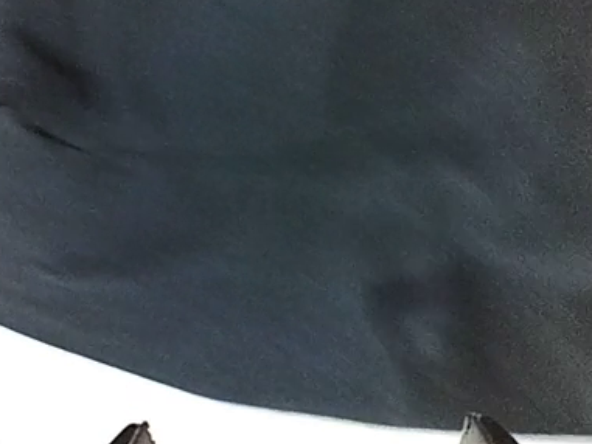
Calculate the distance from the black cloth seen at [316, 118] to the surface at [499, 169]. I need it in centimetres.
From the black cloth seen at [316, 118] to the surface at [499, 169] it is 5.3 cm.
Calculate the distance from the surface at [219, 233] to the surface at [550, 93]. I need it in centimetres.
From the surface at [219, 233] to the surface at [550, 93] it is 11.7 cm.
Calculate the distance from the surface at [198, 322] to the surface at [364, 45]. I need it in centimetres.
From the surface at [198, 322] to the surface at [364, 45] it is 13.0 cm.
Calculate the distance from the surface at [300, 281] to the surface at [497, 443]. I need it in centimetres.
From the surface at [300, 281] to the surface at [497, 443] it is 10.2 cm.
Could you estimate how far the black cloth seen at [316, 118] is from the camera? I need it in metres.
Seen from the camera, the black cloth seen at [316, 118] lies at a depth of 0.148 m.
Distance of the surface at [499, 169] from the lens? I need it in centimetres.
Seen from the camera, the surface at [499, 169] lies at a depth of 12.9 cm.
